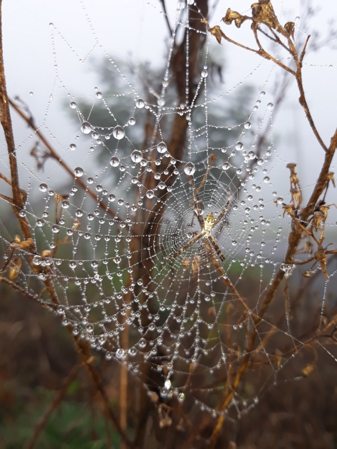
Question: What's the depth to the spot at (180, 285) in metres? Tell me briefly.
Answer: Maybe 0.254 m.

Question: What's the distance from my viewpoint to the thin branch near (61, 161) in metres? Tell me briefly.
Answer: Close to 0.174 m.

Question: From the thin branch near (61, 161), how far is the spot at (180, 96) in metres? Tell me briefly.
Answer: Around 0.069 m.

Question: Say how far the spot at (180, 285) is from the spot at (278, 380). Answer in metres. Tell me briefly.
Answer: approx 0.086 m

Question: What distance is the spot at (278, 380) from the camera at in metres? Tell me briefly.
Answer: I'd estimate 0.254 m.

